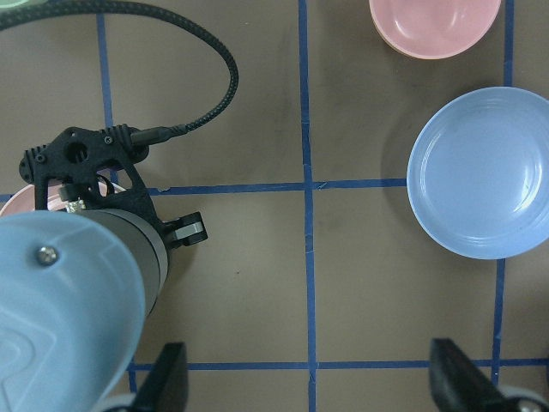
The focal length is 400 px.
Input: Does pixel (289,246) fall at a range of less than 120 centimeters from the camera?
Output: Yes
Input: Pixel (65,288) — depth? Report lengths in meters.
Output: 0.148 meters
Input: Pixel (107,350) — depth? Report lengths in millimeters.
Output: 161 millimeters
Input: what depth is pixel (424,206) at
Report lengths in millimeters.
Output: 477 millimeters
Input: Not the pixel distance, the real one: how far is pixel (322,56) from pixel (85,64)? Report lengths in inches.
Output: 11.3 inches
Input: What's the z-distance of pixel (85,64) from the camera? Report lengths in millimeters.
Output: 487 millimeters
